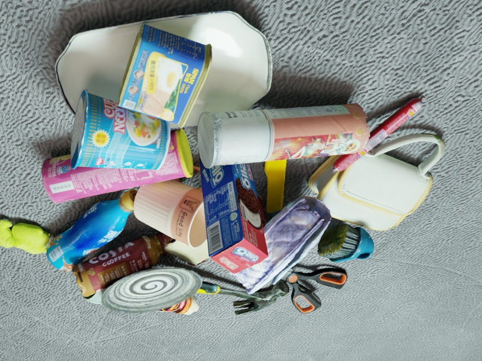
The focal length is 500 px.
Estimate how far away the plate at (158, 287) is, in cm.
88.3
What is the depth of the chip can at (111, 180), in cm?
73.1
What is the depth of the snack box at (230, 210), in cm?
67.7
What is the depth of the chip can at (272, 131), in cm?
65.5
